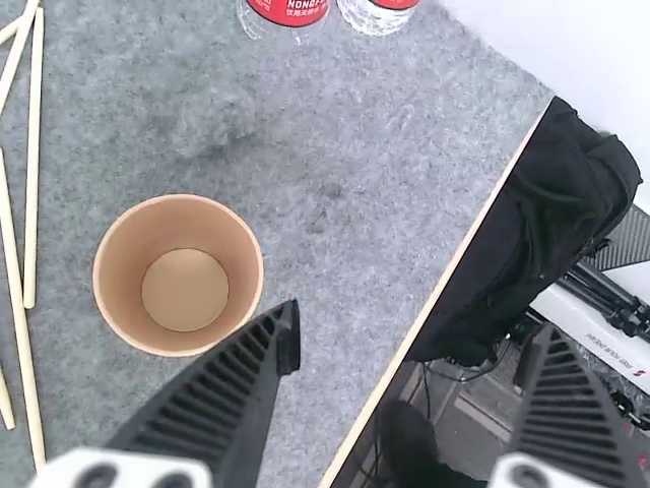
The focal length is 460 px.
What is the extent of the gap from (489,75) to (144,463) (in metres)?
0.403

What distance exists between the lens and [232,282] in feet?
0.926

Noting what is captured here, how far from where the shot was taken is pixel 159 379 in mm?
280

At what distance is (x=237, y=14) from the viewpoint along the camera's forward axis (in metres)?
0.342

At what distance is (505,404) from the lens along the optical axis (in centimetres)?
114.0

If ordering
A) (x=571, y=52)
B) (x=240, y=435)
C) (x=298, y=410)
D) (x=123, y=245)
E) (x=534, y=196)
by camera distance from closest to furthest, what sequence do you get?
1. (x=240, y=435)
2. (x=123, y=245)
3. (x=298, y=410)
4. (x=571, y=52)
5. (x=534, y=196)

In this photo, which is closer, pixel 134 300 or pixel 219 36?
pixel 134 300

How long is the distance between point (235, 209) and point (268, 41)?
5.27 inches

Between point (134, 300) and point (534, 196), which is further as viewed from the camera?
point (534, 196)

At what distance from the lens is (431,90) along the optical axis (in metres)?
0.376

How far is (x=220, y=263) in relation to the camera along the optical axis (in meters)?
0.293

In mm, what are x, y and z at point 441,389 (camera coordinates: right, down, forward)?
(254, 347, 1097)

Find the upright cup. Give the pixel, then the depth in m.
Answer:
(177,275), 0.289 m

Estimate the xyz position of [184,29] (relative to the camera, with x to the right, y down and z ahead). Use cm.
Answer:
(-10.7, -15.3, 32.8)

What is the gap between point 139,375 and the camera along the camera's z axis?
0.278m

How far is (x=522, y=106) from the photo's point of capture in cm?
39.9

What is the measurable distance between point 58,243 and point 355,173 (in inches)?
7.94

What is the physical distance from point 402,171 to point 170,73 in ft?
0.595
